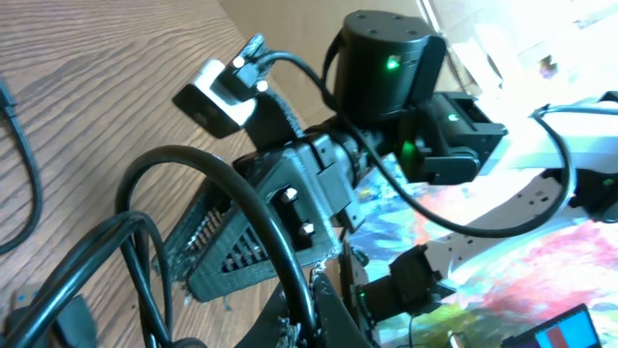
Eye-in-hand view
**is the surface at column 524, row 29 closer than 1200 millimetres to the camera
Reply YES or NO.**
YES

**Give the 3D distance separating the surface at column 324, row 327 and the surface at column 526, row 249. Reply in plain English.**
The distance separating the surface at column 324, row 327 and the surface at column 526, row 249 is roughly 1498 millimetres.

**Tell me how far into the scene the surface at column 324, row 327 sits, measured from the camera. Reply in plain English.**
The camera sees the surface at column 324, row 327 at a depth of 61 millimetres.

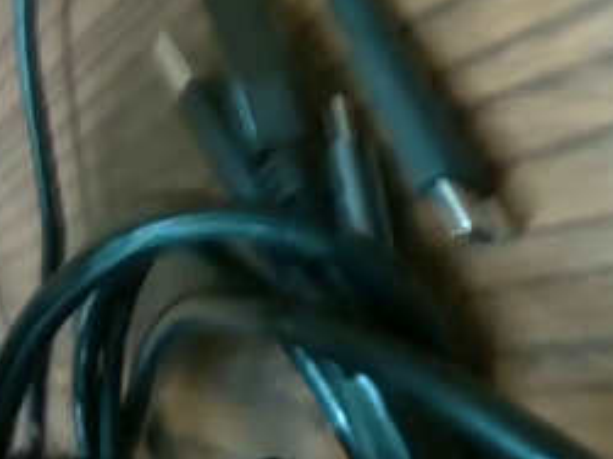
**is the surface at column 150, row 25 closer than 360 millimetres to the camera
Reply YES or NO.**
YES

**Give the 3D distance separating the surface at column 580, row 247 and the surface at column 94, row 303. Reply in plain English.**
The distance separating the surface at column 580, row 247 and the surface at column 94, row 303 is roughly 95 millimetres.

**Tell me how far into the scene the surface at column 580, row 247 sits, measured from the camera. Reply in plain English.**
The camera sees the surface at column 580, row 247 at a depth of 88 millimetres.

